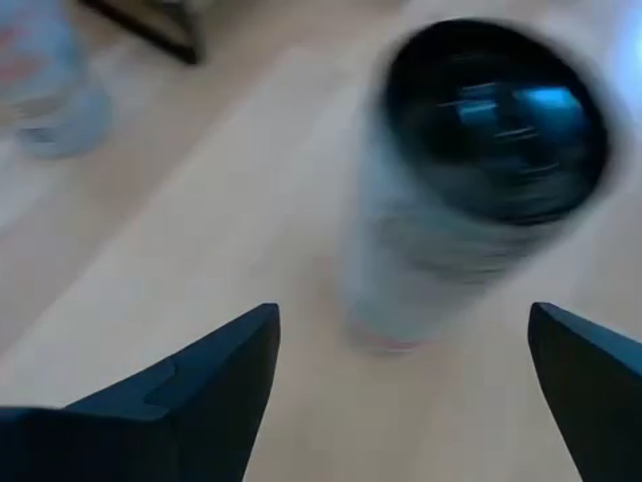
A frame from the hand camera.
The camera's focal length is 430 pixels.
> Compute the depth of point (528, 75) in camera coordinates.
~10.0 centimeters
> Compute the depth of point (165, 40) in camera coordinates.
~29.1 centimeters
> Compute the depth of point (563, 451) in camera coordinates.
~20.3 centimeters
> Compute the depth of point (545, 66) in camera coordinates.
~10.0 centimeters
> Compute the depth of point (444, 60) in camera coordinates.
~10.0 centimeters
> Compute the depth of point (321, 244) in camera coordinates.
~24.4 centimeters
